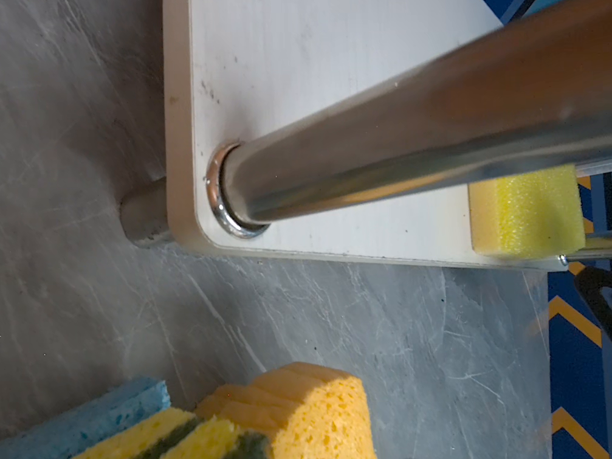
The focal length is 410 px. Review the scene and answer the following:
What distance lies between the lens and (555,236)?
0.381 metres

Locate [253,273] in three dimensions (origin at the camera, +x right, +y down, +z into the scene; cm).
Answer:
(-3.1, 2.3, 22.7)

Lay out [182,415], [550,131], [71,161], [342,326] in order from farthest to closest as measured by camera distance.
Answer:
1. [342,326]
2. [71,161]
3. [182,415]
4. [550,131]

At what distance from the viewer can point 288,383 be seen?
166 millimetres

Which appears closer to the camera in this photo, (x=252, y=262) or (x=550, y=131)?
(x=550, y=131)

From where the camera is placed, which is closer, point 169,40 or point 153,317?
point 169,40

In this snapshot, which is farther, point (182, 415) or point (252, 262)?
point (252, 262)

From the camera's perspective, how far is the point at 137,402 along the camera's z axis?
0.426 feet

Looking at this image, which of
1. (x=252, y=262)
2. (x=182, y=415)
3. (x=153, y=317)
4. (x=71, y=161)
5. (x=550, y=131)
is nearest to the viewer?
(x=550, y=131)

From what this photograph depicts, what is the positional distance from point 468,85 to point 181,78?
0.265 feet

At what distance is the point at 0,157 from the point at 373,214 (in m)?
0.159

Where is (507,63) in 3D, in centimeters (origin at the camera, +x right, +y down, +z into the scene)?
(3.4, -2.7, 8.6)

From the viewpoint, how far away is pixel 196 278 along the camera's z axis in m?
0.195

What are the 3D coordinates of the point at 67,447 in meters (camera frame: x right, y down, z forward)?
(-0.072, 0.062, 0.107)

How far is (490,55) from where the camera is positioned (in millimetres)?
88

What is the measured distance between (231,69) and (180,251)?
0.086 metres

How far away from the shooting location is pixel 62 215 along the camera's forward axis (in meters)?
0.144

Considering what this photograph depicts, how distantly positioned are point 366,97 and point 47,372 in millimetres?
137

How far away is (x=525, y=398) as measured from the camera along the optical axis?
0.601 metres

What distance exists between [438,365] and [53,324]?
34.9 centimetres

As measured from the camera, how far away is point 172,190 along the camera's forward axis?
0.125m

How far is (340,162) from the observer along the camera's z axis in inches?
4.16

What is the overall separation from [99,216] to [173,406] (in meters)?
0.088
